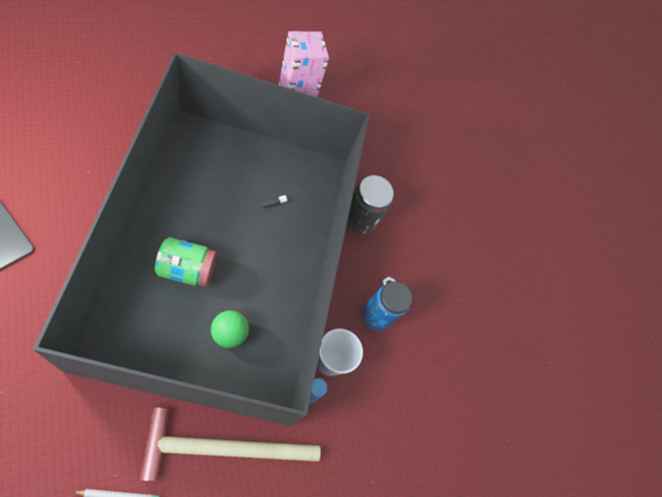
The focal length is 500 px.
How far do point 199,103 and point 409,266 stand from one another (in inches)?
22.72

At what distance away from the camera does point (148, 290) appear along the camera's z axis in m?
0.939

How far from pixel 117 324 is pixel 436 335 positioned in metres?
0.619

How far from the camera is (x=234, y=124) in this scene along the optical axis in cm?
112.5

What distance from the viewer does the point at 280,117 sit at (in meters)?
1.073

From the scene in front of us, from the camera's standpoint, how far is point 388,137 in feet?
4.022

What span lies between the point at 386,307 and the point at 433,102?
2.151 feet

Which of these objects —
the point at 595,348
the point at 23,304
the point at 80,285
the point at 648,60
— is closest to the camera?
the point at 80,285

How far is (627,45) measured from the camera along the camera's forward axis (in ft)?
5.262

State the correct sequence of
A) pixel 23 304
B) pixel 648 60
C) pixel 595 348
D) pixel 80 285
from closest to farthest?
pixel 80 285 < pixel 23 304 < pixel 595 348 < pixel 648 60

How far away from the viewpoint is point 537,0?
62.74 inches

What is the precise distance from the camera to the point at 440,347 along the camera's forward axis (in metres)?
1.028

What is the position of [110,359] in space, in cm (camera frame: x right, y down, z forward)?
(-38.6, 19.3, 87.6)

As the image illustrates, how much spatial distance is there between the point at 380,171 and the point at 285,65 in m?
0.319

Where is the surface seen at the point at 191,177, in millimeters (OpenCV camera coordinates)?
(-294, -149, 1056)

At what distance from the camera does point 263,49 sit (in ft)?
4.106

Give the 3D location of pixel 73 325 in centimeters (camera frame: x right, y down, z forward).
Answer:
(-42.5, 12.7, 82.4)

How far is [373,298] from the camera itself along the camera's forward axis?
0.949m

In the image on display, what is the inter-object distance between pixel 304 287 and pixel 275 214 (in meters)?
0.174

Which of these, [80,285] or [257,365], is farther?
[257,365]

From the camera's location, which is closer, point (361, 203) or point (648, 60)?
point (361, 203)

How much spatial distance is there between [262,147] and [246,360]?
478 mm
